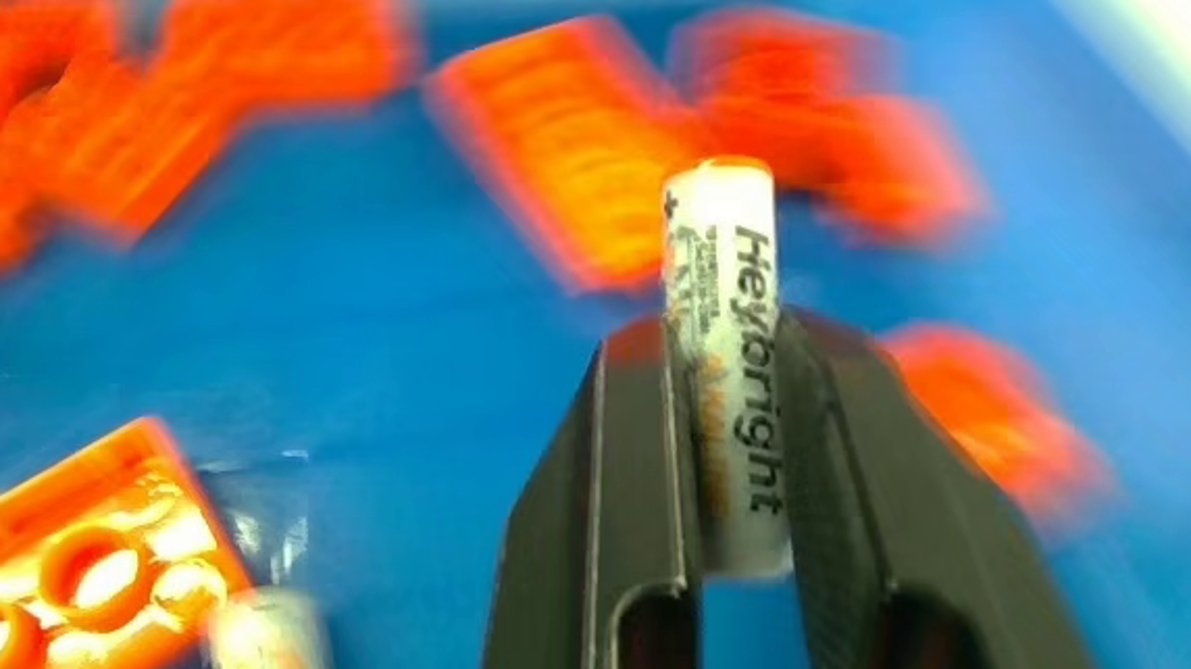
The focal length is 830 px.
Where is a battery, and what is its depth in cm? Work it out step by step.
Position in the image: (723, 361)
Edges: (714, 159), (735, 577)
Apparent span = sqrt((735 - 714)^2 + (577 - 159)^2) = 419 px
True span: about 4.8 cm
Distance = focal length * true span / apparent span = 830 * 4.8 / 419 = 9.5 cm
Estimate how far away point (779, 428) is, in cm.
8.6
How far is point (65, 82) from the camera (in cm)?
15.9
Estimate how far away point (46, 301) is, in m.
0.14
